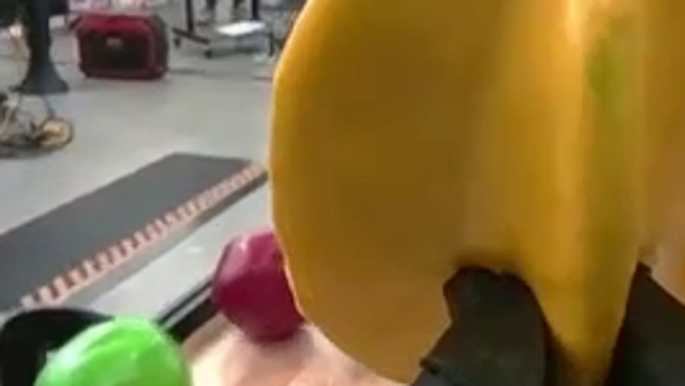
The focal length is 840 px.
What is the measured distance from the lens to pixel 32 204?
3.44 meters

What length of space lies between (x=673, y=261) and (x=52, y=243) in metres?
3.14

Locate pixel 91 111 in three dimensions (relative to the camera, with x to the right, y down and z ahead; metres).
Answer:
(-1.276, -0.430, 4.667)

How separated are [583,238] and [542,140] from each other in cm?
1.2

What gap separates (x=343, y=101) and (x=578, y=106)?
1.15 inches

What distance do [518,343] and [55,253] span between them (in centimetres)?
308.3

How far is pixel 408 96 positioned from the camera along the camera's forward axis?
97 millimetres

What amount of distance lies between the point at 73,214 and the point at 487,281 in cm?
338.0

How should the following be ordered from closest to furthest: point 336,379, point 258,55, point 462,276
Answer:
point 462,276 < point 336,379 < point 258,55

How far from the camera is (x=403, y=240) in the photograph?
105mm

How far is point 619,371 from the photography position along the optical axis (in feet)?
0.26

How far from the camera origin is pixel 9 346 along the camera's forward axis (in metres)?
0.60

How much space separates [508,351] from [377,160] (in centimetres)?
3.3

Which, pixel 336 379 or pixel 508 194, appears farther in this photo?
pixel 336 379

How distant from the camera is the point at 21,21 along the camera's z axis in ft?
15.93

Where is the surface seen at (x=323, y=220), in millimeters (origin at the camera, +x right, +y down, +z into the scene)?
(-2, 3, 107)

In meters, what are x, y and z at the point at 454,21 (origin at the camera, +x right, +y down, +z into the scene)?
(0.013, -0.019, 0.093)

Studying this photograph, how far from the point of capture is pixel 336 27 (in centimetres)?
9.7

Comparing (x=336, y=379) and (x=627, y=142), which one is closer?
(x=627, y=142)

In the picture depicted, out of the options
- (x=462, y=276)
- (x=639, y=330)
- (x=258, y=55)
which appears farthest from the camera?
(x=258, y=55)

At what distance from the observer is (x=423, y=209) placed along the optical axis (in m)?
0.10

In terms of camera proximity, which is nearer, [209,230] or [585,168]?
[585,168]

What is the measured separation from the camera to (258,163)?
3.79m
